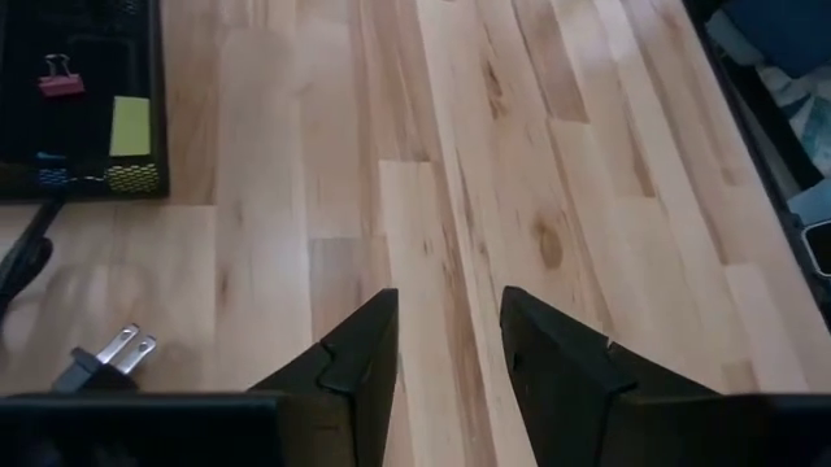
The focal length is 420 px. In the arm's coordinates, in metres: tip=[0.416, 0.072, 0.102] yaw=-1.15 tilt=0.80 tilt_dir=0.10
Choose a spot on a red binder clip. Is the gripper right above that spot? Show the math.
Red binder clip: pixel (55, 82)
Going straight down, the gripper lands at: (369, 361)
Error right in the image ≈ -0.161 m
Error up in the image ≈ 0.122 m
Image right, in the arm's axes = (cos(yaw), sin(yaw)) = (cos(-1.15), sin(-1.15)) = (0.408, -0.913)
Image up, in the arm's axes = (-sin(yaw), cos(yaw)) = (0.913, 0.408)
Move = error right × image right + error up × image up = -0.161 × (0.408, -0.913) + 0.122 × (0.913, 0.408) = (0.046, 0.197) m
Target = tip + move = (0.416, 0.072) + (0.046, 0.197) = (0.462, 0.269) m
Distance to move = √(0.046² + 0.197²) = 0.202 m
Lined up (within 0.02 m)? 0.202 ≥ 0.02, so no
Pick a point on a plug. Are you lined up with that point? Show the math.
Plug: pixel (105, 359)
Going straight down, the gripper lands at: (369, 361)
Error right in the image ≈ -0.107 m
Error up in the image ≈ -0.006 m
Image right, in the arm's axes = (cos(yaw), sin(yaw)) = (cos(-1.15), sin(-1.15)) = (0.408, -0.913)
Image up, in the arm's axes = (-sin(yaw), cos(yaw)) = (0.913, 0.408)
Move = error right × image right + error up × image up = -0.107 × (0.408, -0.913) + (-0.006) × (0.913, 0.408) = (-0.049, 0.095) m
Target = tip + move = (0.416, 0.072) + (-0.049, 0.095) = (0.367, 0.167) m
Distance to move = √((-0.049)² + 0.095²) = 0.107 m
Lined up (within 0.02 m)? 0.107 ≥ 0.02, so no
